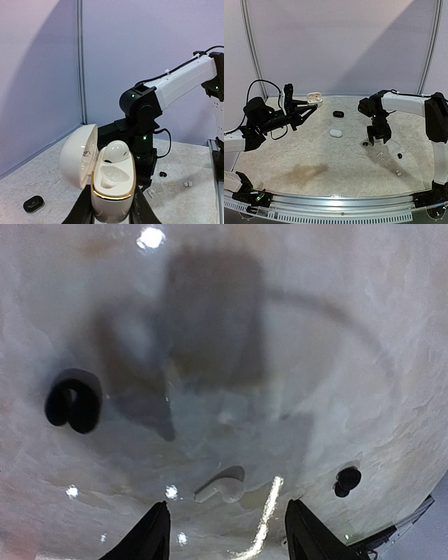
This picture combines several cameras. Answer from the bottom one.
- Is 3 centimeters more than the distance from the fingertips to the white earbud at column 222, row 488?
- Nope.
